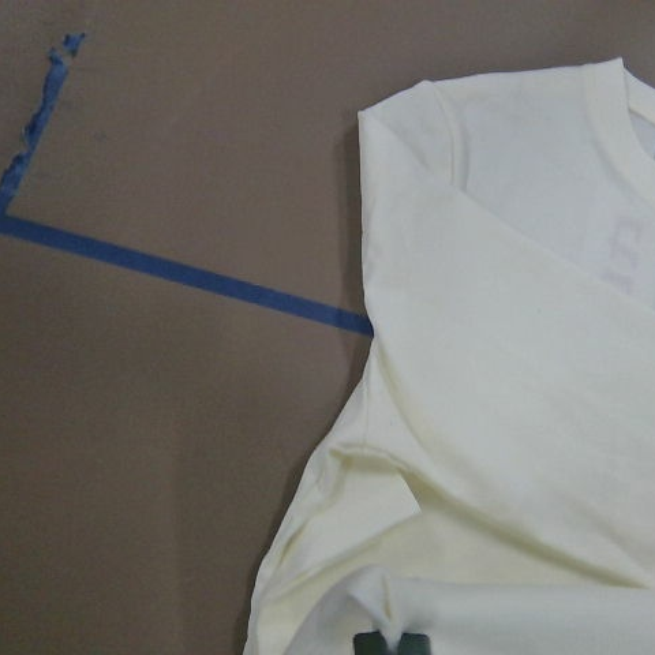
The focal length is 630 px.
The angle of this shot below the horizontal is 72°.
